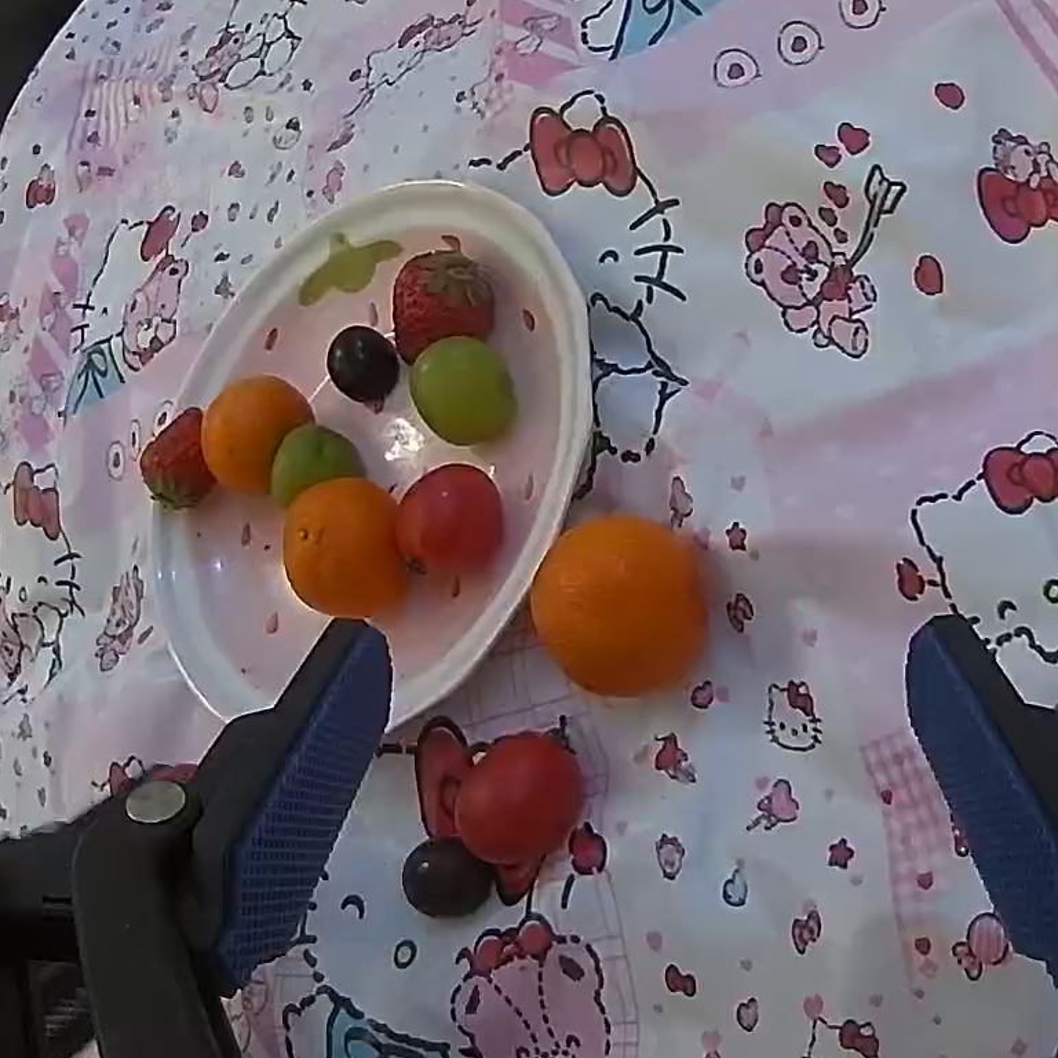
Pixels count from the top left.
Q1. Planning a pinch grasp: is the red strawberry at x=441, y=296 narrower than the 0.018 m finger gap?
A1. Nope.

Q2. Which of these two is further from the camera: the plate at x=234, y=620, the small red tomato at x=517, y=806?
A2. The plate.

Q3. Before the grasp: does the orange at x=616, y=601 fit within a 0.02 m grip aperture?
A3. Nope.

